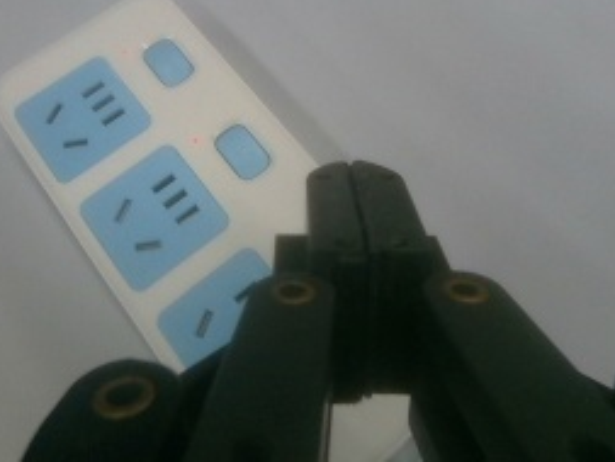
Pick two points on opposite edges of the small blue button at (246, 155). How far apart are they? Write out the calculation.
Physical size ≈ 1.9 cm
Endpoints: (224, 130), (262, 174)
Apparent size = √((262 - 224)² + (174 - 130)²) = 58 px
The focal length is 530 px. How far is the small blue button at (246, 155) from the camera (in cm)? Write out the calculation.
Distance from the camera = focal length · physical size / apparent size = 530 · 1.9 / 58 = 17.4 cm
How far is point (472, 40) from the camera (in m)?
0.21
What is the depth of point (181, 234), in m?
0.16
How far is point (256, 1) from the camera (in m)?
0.22
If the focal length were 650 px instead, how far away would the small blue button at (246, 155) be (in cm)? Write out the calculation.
Distance from the camera = focal length · physical size / apparent size = 650 · 1.9 / 58 = 21.3 cm
